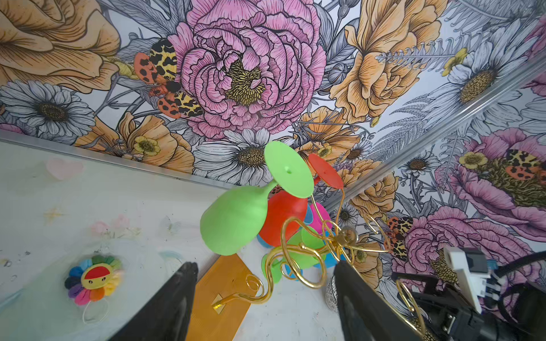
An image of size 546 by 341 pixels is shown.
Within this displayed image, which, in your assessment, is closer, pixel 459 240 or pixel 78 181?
pixel 78 181

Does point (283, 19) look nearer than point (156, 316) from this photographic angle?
No

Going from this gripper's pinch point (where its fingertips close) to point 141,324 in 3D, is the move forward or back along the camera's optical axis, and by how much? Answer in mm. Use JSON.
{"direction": "back", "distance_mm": 35}

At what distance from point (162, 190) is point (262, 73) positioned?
360mm

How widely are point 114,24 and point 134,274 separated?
0.403m

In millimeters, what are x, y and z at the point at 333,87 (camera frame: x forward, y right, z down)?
(495, 175, -184)

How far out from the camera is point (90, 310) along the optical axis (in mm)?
297

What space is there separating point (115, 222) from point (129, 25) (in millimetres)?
337

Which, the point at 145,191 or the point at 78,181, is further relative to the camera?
the point at 145,191

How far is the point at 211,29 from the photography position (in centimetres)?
34.2

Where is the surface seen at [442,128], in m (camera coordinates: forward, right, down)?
(0.714, 0.655, -0.123)

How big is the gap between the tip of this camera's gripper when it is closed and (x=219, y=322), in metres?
0.382

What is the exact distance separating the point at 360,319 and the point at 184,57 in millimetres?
423

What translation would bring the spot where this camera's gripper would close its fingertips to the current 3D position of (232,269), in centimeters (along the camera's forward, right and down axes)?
(36.3, -8.0, 18.4)

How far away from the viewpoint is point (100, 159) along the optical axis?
442mm

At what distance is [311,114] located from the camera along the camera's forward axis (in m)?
0.541

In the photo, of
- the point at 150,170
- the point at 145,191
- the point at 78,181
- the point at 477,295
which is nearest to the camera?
the point at 477,295

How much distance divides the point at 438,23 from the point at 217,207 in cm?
61.1

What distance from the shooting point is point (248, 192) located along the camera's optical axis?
0.263m

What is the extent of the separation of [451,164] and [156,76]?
946mm

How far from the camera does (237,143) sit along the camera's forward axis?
0.549 metres

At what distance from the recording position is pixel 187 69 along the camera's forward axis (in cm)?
37.9

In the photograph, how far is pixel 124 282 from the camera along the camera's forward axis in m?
0.340

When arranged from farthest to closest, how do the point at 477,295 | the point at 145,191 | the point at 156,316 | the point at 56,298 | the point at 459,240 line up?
the point at 459,240, the point at 145,191, the point at 477,295, the point at 56,298, the point at 156,316

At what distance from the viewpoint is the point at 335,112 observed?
55.7 cm

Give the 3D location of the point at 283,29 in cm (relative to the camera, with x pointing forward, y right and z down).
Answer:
(37.0, 3.3, -24.3)

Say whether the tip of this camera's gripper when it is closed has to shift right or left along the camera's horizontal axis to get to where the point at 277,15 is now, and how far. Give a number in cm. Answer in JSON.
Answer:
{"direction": "right", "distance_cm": 2.3}
